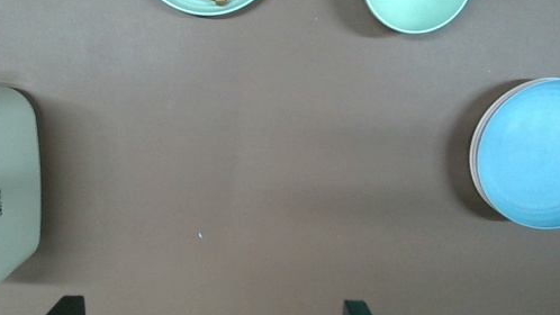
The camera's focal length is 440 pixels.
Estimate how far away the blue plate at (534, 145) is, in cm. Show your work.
True size ≈ 19.9 cm
Edges: (534, 81), (534, 227)
Size in the image = 227 - 81 = 146 px
Depth = focal length · true size / size in the image = 440 · 19.9 / 146 = 60.0 cm
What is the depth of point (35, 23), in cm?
57.6
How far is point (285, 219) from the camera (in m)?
0.625
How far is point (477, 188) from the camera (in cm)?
58.9
